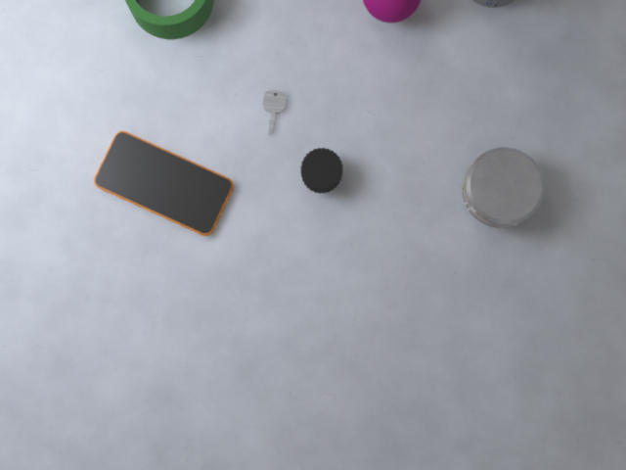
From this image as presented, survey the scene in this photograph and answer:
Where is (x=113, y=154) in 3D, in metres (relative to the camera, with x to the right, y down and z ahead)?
(-0.220, -0.089, 1.063)

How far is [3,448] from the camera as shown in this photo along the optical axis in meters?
1.031

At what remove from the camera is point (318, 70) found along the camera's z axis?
108.5 centimetres

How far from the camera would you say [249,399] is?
1039 millimetres

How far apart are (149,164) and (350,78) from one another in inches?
9.63

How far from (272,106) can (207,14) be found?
0.127 metres

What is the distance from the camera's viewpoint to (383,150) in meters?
1.074

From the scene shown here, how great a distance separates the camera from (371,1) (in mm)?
1044

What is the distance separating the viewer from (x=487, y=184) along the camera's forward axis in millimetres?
1035

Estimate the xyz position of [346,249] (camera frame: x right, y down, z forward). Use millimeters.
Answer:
(37, 16, 1060)

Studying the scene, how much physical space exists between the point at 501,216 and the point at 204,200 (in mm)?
322

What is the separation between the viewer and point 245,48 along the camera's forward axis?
1.088 meters

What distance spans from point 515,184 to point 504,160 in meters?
0.029

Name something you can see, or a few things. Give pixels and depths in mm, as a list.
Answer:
- cap [321,170]: 1042 mm
- key [274,105]: 1076 mm

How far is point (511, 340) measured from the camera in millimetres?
1049
